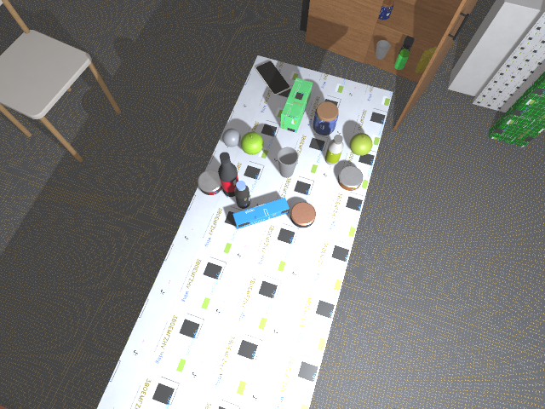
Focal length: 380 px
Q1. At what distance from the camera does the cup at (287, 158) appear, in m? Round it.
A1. Around 1.3 m.

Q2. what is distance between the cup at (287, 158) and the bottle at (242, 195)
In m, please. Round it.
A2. Looks like 0.2 m.

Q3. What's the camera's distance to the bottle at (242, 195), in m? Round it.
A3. 1.2 m or so.

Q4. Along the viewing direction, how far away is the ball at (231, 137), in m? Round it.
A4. 1.4 m or so.

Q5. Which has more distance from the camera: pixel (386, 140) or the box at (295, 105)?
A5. I'd go with pixel (386, 140).

